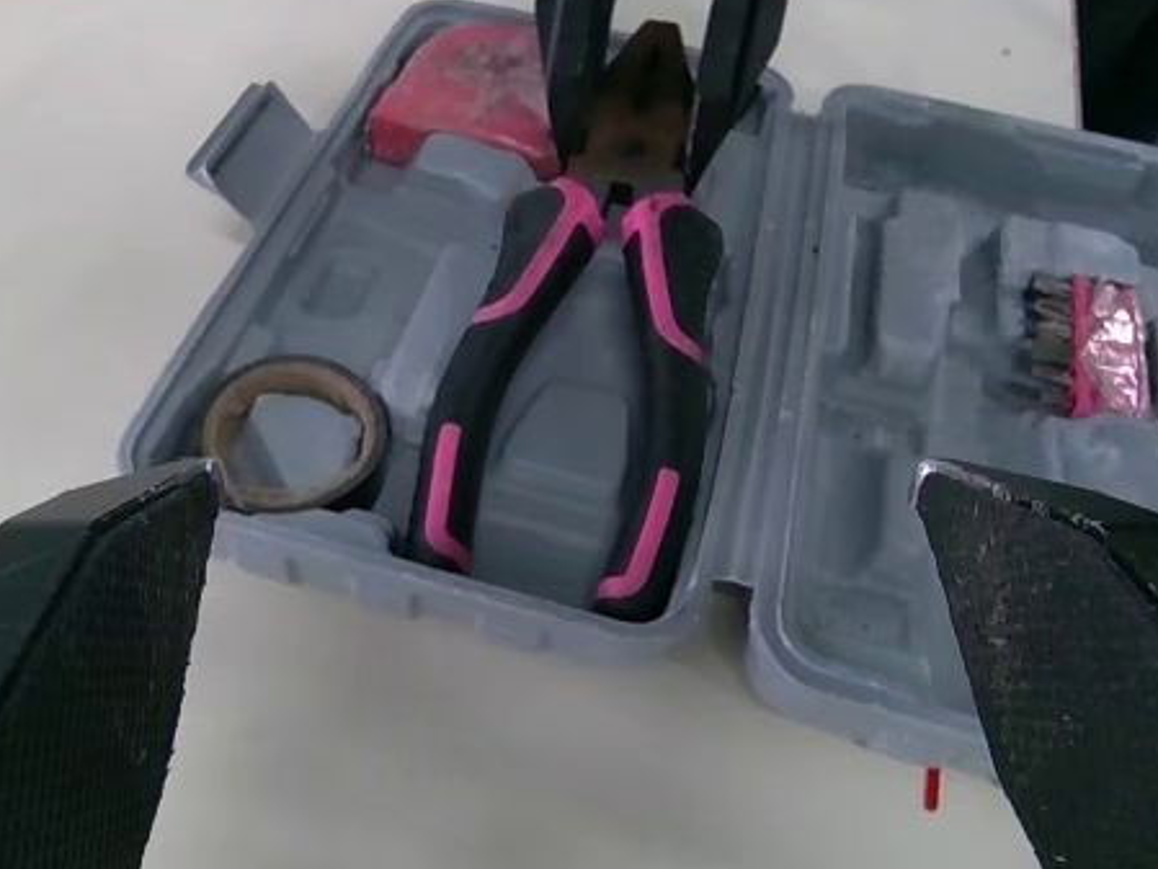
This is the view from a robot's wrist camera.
The tape roll has a width of 40 mm.
